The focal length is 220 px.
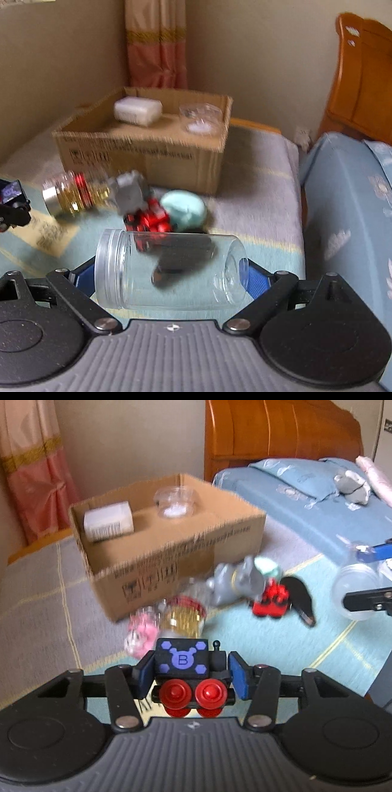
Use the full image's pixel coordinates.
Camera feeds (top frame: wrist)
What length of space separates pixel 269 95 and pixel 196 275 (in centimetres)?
113.8

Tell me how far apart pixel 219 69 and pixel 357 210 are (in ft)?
2.946

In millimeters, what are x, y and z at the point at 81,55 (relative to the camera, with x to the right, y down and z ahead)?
(-354, -464, 554)

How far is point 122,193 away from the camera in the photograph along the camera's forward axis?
234mm

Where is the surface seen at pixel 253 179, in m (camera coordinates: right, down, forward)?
(0.094, -0.028, 0.361)

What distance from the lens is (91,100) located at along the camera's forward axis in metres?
0.690

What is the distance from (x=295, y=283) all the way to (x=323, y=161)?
913 mm

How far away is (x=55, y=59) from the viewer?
45.9cm

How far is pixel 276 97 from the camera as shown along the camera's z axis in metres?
1.028

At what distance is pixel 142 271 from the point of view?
11.1cm

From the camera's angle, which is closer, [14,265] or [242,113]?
[14,265]

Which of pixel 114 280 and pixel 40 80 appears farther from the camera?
pixel 40 80

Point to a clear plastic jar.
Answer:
(168, 268)

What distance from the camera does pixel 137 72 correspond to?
31.84 inches

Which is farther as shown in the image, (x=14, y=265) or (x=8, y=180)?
(x=8, y=180)

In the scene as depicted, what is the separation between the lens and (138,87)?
33.86 inches

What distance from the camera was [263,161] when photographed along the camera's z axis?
1.325ft

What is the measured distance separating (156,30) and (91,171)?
0.665 meters
